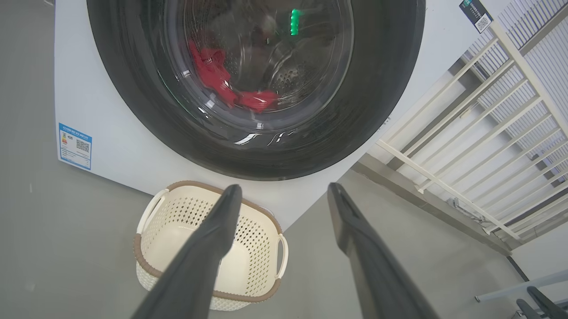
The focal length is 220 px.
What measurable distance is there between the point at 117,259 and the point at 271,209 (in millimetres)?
328

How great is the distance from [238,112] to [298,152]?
144 mm

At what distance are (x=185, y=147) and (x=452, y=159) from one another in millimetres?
1771

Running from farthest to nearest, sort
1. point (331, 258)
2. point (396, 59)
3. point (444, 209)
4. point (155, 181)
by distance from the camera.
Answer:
point (444, 209), point (331, 258), point (155, 181), point (396, 59)

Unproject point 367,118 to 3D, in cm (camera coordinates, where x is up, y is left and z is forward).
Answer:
(8.7, -14.0, 36.3)

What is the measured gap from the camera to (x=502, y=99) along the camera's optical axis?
1.23 m

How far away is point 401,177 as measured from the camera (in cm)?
161.7

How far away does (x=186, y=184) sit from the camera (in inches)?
18.19

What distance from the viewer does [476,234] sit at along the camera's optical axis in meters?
1.74

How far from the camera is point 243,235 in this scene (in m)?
0.57

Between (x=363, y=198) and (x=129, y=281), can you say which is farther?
(x=363, y=198)

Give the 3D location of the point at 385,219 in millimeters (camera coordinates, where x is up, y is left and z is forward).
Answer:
(-282, -566, 1201)

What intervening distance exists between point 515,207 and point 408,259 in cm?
149.4

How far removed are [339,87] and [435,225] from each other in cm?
166.1

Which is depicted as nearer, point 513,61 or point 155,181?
point 155,181

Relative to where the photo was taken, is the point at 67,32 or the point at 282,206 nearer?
the point at 67,32

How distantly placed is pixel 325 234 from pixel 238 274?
1.383 ft

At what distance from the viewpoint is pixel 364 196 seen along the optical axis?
124.7 centimetres

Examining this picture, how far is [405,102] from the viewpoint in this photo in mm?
367

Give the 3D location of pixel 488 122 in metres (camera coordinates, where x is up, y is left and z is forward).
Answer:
(0.308, -1.323, 1.342)

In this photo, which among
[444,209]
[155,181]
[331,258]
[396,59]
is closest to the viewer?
[396,59]

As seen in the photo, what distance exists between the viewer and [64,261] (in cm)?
35.0

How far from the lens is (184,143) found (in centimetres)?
41.2
